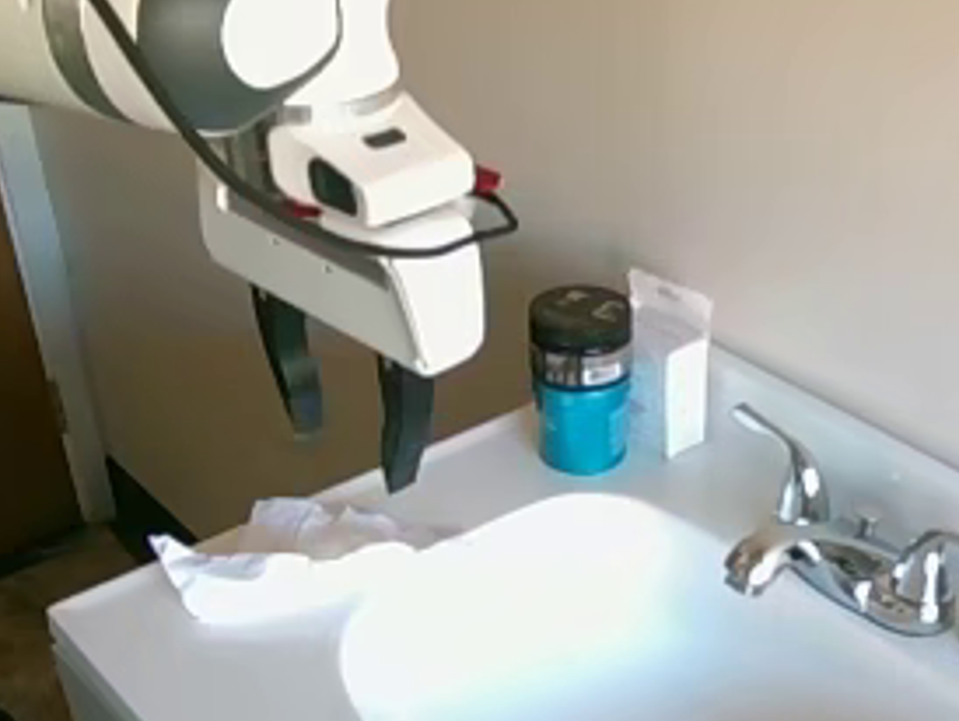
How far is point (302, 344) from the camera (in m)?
0.783
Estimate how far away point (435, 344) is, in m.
0.666
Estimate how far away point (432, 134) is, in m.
0.664
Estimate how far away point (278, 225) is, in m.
0.718
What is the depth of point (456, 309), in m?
0.668
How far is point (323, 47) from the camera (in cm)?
58.5
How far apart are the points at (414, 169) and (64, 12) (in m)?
0.160
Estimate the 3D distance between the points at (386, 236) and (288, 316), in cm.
15.4
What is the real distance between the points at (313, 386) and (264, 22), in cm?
28.3
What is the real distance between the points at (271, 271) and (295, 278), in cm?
2.3
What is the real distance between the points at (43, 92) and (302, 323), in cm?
22.5
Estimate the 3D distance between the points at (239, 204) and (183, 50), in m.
0.210
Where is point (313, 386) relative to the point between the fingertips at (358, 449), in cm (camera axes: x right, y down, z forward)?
-2.8, -3.7, 0.8
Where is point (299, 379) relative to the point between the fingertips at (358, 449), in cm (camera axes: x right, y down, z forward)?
-3.4, -4.0, -0.2
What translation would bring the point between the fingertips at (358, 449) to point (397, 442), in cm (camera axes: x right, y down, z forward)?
3.3, -0.2, -5.4
